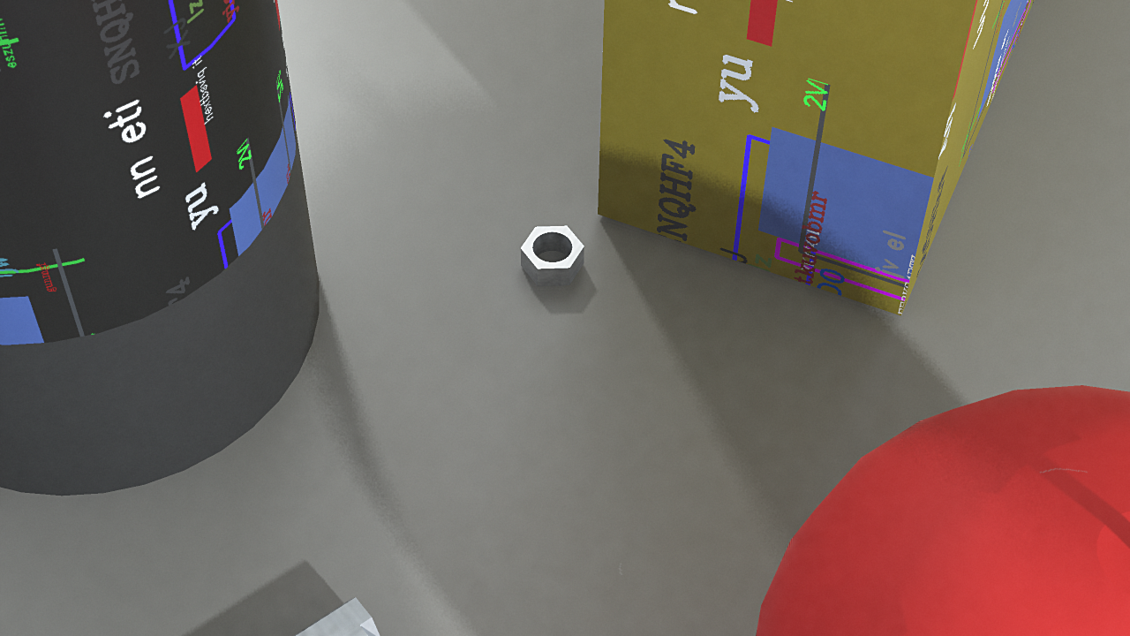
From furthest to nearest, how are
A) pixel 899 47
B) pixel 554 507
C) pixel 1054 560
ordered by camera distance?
pixel 554 507 → pixel 899 47 → pixel 1054 560

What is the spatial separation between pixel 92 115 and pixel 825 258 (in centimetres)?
13.4

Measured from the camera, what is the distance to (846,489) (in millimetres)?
236

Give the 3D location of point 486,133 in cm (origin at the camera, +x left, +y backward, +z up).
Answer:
(1.5, -35.3, 3.4)

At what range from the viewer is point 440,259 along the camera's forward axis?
33.4 centimetres

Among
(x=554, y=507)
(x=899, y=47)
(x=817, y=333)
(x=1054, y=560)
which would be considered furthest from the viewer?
(x=817, y=333)

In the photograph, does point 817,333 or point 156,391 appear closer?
point 156,391

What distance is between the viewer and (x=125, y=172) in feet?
0.828

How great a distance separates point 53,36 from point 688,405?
128mm

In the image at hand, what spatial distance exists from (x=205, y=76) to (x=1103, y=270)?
166 mm

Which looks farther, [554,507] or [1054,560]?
[554,507]

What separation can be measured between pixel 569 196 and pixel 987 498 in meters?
0.142

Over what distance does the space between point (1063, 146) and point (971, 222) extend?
0.027 m

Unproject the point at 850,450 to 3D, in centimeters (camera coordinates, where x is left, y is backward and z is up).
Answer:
(-4.7, -30.9, -2.2)

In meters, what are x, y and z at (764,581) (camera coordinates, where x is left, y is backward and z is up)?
(-0.031, -0.294, -0.041)

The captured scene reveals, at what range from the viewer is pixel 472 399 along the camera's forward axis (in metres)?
0.315

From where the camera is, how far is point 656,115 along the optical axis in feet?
1.031

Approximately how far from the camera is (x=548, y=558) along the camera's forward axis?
0.973 feet

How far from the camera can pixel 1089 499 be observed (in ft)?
0.703

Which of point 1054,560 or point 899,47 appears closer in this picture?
point 1054,560

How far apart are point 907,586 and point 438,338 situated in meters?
0.128

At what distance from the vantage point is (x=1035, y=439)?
223mm

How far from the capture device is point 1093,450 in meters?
0.220
